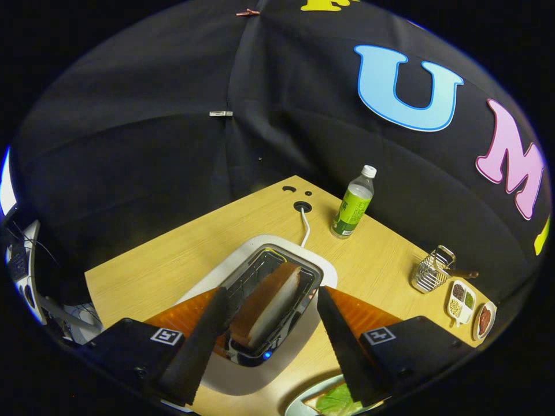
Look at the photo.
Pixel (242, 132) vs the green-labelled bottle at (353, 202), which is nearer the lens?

The green-labelled bottle at (353, 202)

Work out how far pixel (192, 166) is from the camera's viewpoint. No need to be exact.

About 27 inches

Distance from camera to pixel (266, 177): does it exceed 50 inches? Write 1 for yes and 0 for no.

0

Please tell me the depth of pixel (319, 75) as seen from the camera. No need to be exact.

About 19 inches

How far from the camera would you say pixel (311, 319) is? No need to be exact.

About 6 inches

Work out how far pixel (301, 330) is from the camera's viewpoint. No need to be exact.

About 5 inches

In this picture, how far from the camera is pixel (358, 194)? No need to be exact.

About 16 inches

